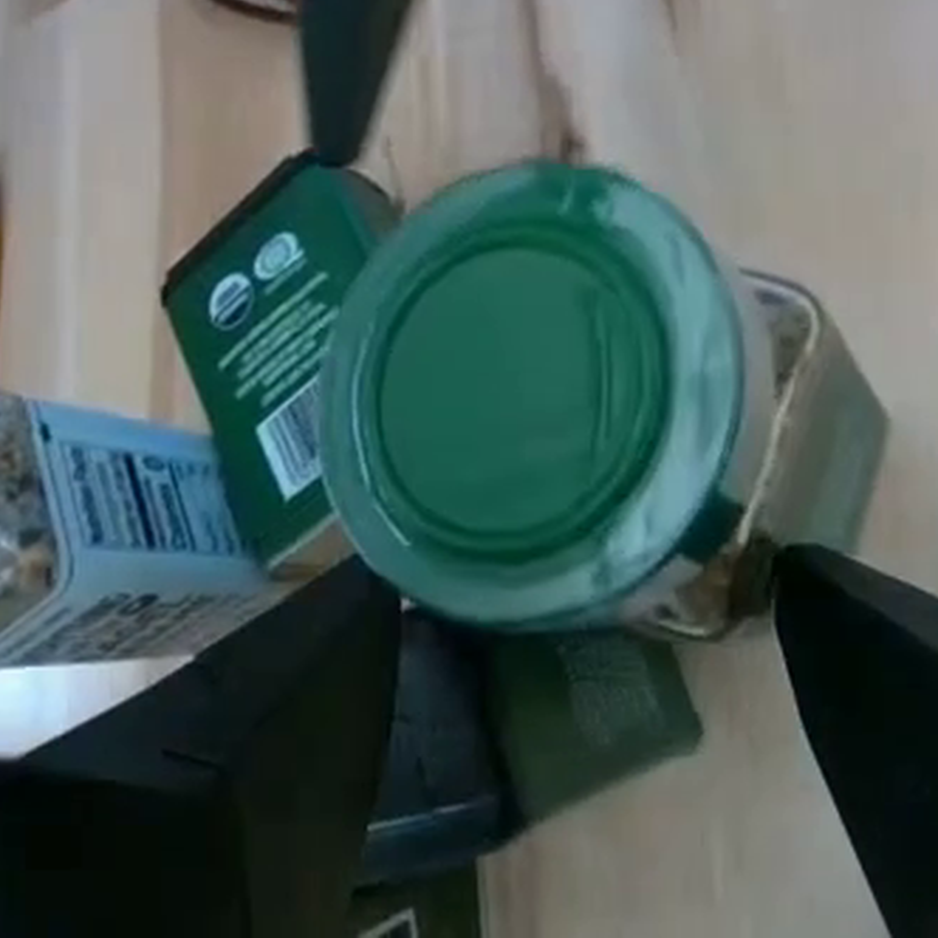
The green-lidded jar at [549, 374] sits 3 inches from the camera.
